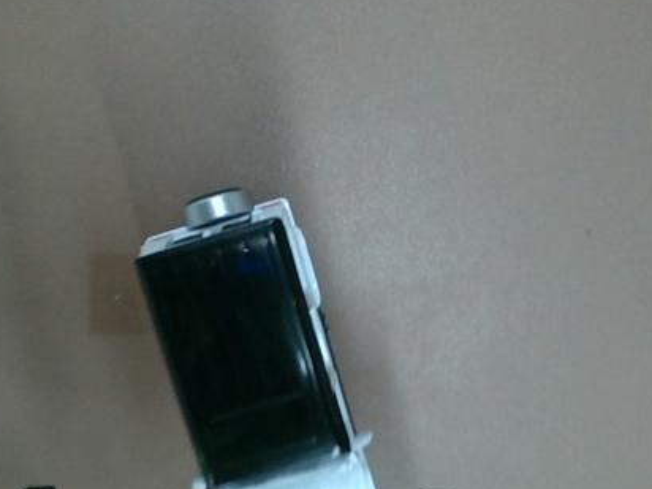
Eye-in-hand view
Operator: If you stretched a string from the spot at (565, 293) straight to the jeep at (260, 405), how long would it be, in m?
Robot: 0.126
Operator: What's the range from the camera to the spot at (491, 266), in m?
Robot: 0.228
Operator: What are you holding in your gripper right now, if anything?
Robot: Nothing that can be seen
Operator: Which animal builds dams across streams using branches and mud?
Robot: Beavers build dams across streams using branches and mud.
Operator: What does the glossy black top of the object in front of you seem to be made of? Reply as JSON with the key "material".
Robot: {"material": "plastic"}
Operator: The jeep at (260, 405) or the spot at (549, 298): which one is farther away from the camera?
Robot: spot at (549, 298)
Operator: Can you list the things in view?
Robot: A white toy car with a black roof, a brown surface with a darker square patch, and a bit of something dark at the bottom edge
